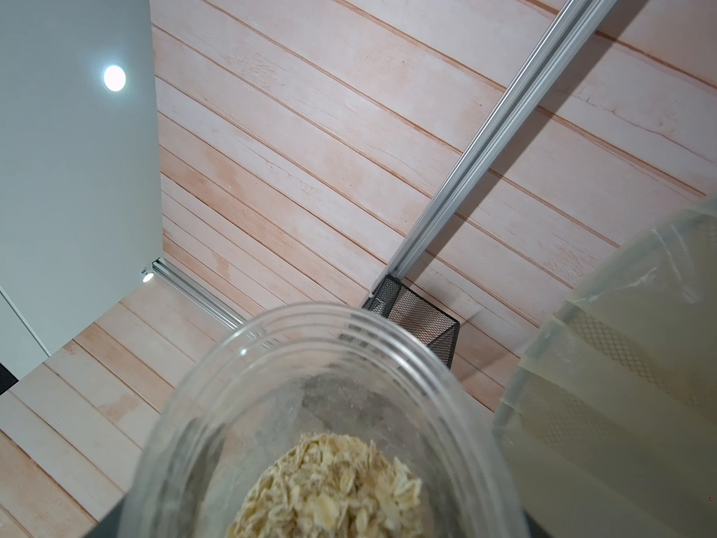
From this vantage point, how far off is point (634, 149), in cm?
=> 35.7 centimetres
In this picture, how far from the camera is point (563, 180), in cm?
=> 39.7 centimetres
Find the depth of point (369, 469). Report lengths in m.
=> 0.073 metres
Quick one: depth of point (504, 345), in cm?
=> 53.5 centimetres
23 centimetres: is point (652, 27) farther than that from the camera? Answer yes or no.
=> Yes
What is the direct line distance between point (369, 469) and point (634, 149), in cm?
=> 43.4 centimetres
